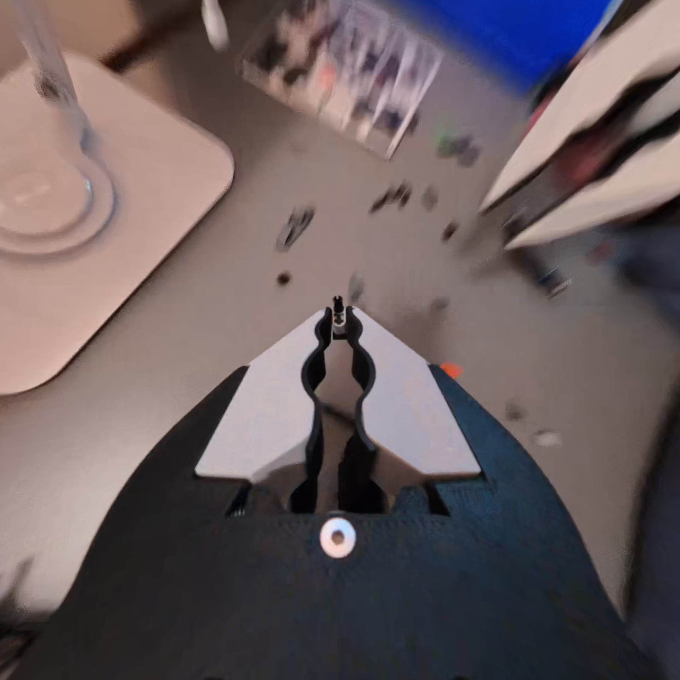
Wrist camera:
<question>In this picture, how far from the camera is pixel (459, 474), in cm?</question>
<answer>6.3 centimeters</answer>
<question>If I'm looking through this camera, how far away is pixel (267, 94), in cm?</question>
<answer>25.7 centimeters</answer>
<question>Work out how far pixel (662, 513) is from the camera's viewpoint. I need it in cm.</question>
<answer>22.9 centimeters</answer>
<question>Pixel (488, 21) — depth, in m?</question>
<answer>0.297 meters</answer>
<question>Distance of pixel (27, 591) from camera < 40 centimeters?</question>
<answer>yes</answer>
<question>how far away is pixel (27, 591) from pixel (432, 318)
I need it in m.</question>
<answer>0.301 meters</answer>
